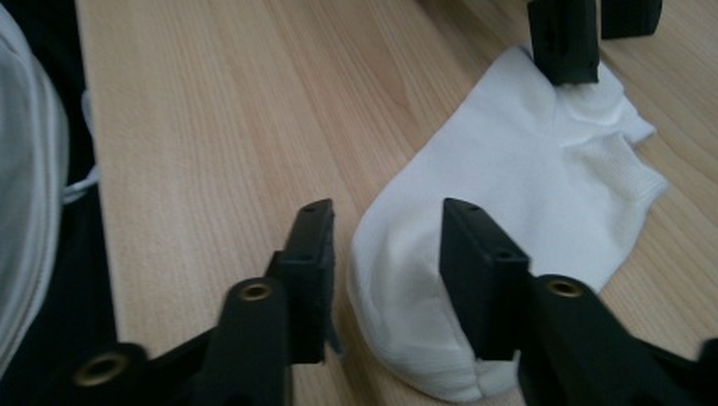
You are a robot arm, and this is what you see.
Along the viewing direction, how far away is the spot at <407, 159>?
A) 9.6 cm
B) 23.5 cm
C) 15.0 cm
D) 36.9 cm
C) 15.0 cm

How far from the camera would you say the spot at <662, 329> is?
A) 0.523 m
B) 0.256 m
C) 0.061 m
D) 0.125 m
D) 0.125 m

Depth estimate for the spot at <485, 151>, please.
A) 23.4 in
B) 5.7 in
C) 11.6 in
B) 5.7 in

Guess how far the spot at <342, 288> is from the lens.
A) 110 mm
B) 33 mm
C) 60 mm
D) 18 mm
A) 110 mm

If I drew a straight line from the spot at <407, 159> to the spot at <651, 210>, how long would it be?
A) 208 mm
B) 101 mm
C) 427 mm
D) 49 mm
B) 101 mm

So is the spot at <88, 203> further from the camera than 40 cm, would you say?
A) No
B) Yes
A) No

